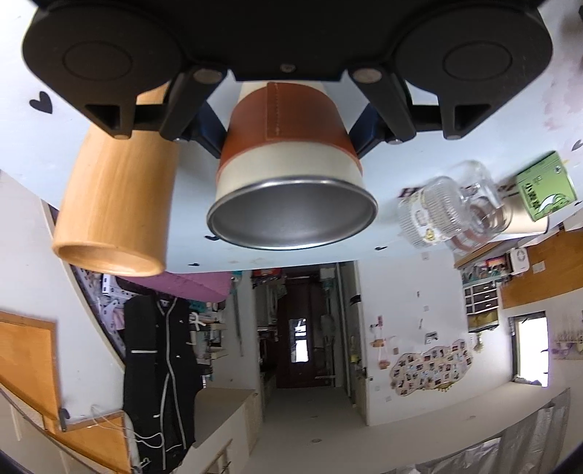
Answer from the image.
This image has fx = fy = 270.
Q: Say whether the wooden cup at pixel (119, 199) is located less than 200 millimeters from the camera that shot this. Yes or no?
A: yes
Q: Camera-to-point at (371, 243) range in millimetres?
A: roughly 519 millimeters
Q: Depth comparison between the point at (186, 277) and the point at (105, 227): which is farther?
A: the point at (186, 277)
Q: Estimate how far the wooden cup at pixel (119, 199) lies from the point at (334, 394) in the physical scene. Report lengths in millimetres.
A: roughly 4074 millimeters
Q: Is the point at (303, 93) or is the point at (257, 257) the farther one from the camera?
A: the point at (257, 257)
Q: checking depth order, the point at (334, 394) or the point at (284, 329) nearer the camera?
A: the point at (334, 394)
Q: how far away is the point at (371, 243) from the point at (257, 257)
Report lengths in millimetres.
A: roughly 233 millimeters
